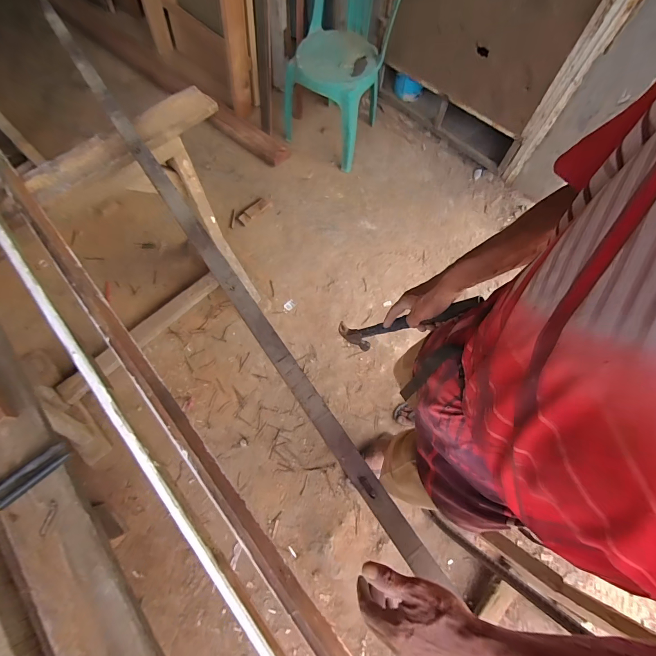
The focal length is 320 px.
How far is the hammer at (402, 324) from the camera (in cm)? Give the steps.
Edges: (338, 329), (482, 301)
Actual size parallel to the image plane ≈ 29.8 cm
Size in the image = √((482 − 338)² + (329 − 301)²) = 147 px
Distance from the camera = focal length × actual size ÷ size in the image = 320 × 29.8 ÷ 147 = 64.9 cm
